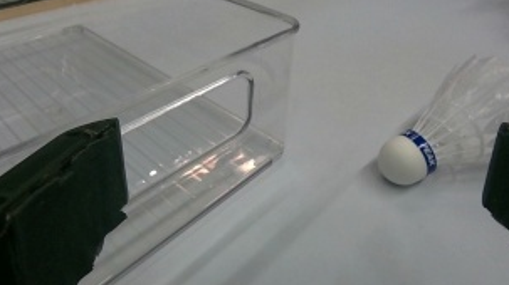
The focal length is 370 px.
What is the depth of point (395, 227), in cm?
17.5
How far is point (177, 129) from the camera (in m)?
0.22
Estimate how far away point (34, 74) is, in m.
0.27
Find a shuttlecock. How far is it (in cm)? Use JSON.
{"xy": [484, 98], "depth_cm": 18.3}
